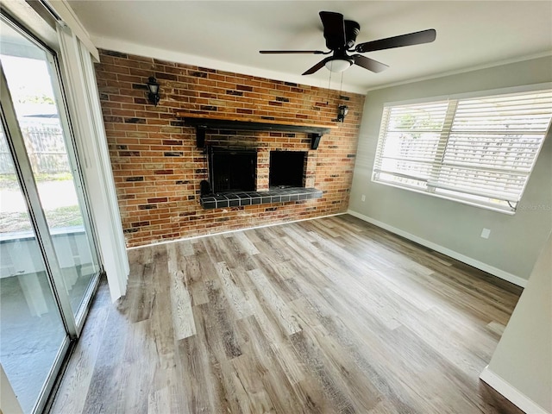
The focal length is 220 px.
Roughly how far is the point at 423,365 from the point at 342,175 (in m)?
3.15

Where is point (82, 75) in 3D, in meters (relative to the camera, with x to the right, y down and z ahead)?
(-1.36, -0.92, 1.53)

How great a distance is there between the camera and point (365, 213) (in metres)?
4.04

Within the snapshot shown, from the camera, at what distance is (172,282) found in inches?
83.4

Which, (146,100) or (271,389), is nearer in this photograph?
(271,389)

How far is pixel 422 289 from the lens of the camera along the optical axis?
219cm

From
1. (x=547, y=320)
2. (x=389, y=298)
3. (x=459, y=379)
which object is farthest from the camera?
(x=389, y=298)

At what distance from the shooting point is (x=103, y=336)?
5.05 feet

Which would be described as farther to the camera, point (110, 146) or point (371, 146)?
point (371, 146)

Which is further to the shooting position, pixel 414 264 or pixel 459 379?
pixel 414 264

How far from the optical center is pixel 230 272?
2.31 metres

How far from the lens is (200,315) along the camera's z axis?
68.7 inches

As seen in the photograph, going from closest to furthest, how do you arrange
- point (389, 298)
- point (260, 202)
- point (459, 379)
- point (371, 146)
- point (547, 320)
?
point (547, 320) < point (459, 379) < point (389, 298) < point (260, 202) < point (371, 146)

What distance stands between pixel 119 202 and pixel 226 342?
80.6 inches

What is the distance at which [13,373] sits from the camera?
1085 mm

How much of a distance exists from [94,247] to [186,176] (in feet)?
4.02

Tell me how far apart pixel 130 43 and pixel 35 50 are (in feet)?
3.21

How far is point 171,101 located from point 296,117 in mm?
1732

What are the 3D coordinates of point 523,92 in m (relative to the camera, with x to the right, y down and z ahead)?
(2.49, -1.15, 2.19)

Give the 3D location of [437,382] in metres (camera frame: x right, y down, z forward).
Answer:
(0.99, 1.07, 1.33)

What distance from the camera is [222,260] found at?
99.1 inches

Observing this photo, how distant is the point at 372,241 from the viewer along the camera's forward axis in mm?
3197

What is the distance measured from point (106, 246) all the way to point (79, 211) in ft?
1.66
